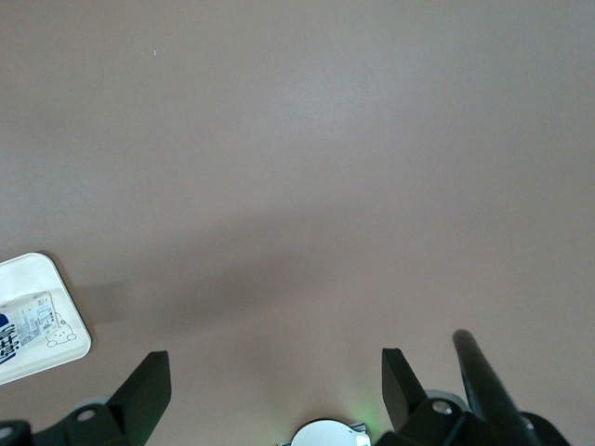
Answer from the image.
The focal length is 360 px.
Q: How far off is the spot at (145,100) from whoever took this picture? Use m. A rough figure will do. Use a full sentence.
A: Along the camera's viewing axis, the spot at (145,100) is 0.60 m out.
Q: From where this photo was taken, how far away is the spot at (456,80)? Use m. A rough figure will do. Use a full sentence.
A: Relative to the camera, the spot at (456,80) sits at a depth of 0.60 m.
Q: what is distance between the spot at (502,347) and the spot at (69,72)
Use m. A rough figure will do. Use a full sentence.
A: As the crow flies, the spot at (502,347) to the spot at (69,72) is 0.94 m.
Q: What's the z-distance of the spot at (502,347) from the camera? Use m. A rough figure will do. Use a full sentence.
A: Along the camera's viewing axis, the spot at (502,347) is 0.70 m out.
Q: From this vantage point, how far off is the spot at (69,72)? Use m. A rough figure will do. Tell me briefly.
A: The depth of the spot at (69,72) is 0.59 m.
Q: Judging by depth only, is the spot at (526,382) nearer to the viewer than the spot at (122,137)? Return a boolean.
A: False
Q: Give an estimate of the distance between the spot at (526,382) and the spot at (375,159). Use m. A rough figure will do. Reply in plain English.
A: Straight-line distance, the spot at (526,382) to the spot at (375,159): 0.55 m.
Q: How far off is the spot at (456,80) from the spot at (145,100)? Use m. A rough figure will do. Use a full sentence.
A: The direct distance between the spot at (145,100) and the spot at (456,80) works out to 0.53 m.
